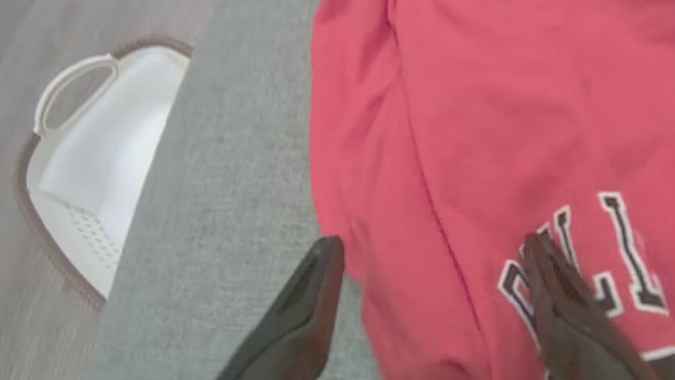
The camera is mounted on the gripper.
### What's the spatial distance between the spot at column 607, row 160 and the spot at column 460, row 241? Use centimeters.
Around 4.2 cm

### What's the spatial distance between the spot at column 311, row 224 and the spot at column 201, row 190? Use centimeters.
Around 5.5 cm

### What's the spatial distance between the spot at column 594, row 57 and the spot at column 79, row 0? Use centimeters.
Around 100.3 cm

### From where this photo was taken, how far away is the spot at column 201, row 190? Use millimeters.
Around 190 mm

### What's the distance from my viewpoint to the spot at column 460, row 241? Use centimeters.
Around 10.4 cm

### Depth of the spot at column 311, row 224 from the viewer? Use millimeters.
Around 159 mm

